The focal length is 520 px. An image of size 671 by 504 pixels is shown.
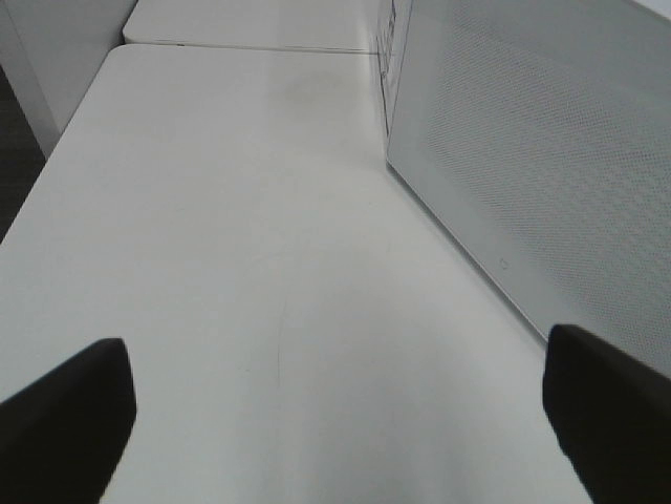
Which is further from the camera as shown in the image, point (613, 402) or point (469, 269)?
point (469, 269)

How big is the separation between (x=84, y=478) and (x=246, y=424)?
26.7cm

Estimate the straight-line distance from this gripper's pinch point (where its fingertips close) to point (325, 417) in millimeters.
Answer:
257

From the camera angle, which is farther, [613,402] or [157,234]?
[157,234]

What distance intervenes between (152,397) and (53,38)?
0.38m

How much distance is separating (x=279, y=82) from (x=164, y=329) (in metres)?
0.35

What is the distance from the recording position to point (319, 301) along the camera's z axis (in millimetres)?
422

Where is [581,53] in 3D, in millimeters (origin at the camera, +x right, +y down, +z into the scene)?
(141, -100, 298)

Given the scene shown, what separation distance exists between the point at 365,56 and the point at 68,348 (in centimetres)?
49.7

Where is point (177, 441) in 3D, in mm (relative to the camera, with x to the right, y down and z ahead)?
(-102, 139, 343)

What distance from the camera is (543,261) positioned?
376 mm

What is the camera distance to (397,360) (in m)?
0.39

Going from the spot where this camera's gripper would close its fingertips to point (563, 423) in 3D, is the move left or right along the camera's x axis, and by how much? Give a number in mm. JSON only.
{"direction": "right", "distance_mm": 50}

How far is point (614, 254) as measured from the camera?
1.045 feet

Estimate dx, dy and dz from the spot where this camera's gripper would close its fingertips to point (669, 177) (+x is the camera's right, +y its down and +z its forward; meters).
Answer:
(0.175, -0.058, 0.152)

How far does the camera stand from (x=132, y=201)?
1.601ft

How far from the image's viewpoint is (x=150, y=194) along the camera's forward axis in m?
0.49

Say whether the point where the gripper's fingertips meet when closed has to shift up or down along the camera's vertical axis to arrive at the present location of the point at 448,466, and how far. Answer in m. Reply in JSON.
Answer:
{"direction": "down", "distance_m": 0.123}

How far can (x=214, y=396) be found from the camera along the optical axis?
0.36 m

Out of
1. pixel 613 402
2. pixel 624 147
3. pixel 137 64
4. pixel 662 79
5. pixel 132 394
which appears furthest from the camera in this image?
pixel 137 64

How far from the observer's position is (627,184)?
0.971 feet

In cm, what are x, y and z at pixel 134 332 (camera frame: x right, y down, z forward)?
(-15.1, 7.8, 39.5)

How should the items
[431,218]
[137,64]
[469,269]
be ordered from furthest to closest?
[137,64] → [431,218] → [469,269]

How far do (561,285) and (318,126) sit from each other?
31.8cm

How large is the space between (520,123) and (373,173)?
7.79 inches

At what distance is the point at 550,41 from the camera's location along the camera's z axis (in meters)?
0.31

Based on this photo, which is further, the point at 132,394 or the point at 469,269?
the point at 469,269
